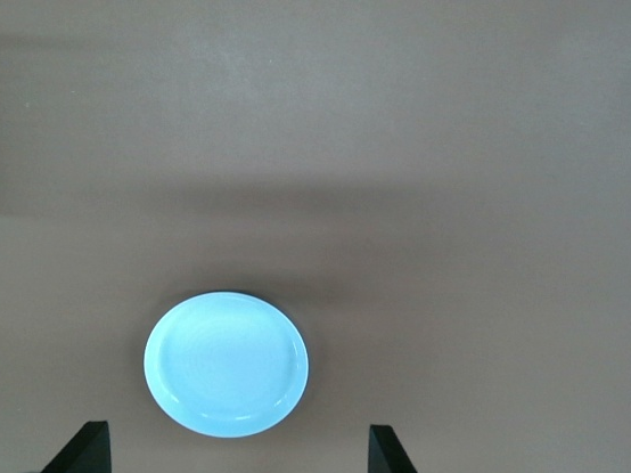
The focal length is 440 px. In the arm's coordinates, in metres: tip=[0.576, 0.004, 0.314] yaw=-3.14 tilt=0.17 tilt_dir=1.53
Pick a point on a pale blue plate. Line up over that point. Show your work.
Pale blue plate: at (226, 363)
Spot straight below the gripper: (261, 244)
Offset right in the image ≈ -0.044 m
Offset up in the image ≈ -0.141 m
Image right, in the arm's axes = (cos(yaw), sin(yaw)) = (cos(-3.14), sin(-3.14)) = (-1.000, -0.002)
Image up, in the arm's axes = (-sin(yaw), cos(yaw)) = (0.002, -1.000)
Move = offset right × image right + offset up × image up = -0.044 × (-1.000, -0.002) + (-0.141) × (0.002, -1.000) = (0.044, 0.141) m
Goal = tip + move = (0.576, 0.004) + (0.044, 0.141) = (0.620, 0.145) m
Distance to move = √(0.044² + 0.141²) = 0.148 m
Lined up already (within 0.02 m)? 0.148 ≥ 0.02, so no
